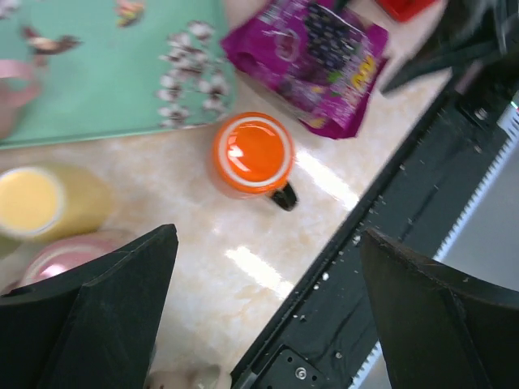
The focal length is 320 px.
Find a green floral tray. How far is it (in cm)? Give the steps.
Position in the image: (126, 68)
Opposite edges: (39, 74), (233, 74)
Span in pixels = 233 - 39 = 194 px
Actual span ≈ 21.6 cm
Depth = focal length * actual span / span in pixels = 320 * 21.6 / 194 = 35.6 cm
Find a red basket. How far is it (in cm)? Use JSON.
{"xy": [401, 11], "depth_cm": 42.9}
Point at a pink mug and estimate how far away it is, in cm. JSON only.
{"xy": [13, 100], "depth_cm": 29.9}
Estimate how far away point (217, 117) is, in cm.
38.6
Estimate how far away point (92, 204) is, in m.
0.298
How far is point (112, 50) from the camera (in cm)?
36.4
